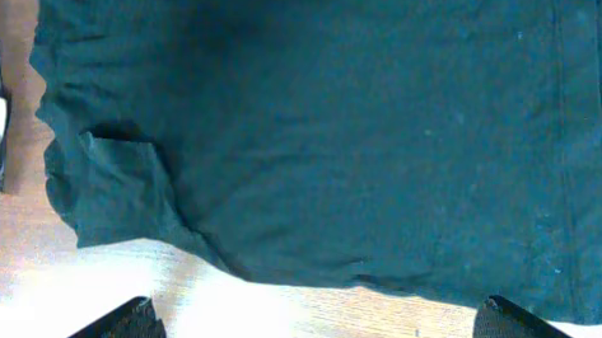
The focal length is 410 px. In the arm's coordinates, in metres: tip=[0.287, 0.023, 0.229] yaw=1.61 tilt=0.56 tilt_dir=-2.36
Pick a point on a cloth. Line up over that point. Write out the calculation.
Cloth: pixel (326, 111)
Where the gripper would land: (439, 206)
Offset right in the picture ≈ -0.092 m
Offset up in the picture ≈ 0.075 m
Picture right, in the arm's axes = (cos(yaw), sin(yaw)) = (cos(1.61), sin(1.61)) = (-0.039, 0.999)
Picture up, in the arm's axes = (-sin(yaw), cos(yaw)) = (-0.999, -0.039)
Move = offset right * picture right + offset up * picture up = -0.092 * (-0.039, 0.999) + 0.075 * (-0.999, -0.039) = (-0.071, -0.095) m
Target = tip + move = (0.287, 0.023) + (-0.071, -0.095) = (0.216, -0.072) m
Distance to move = sqrt((-0.071)^2 + (-0.095)^2) = 0.119 m
Already lined up (within 0.02 m)? 0.119 >= 0.02, so no
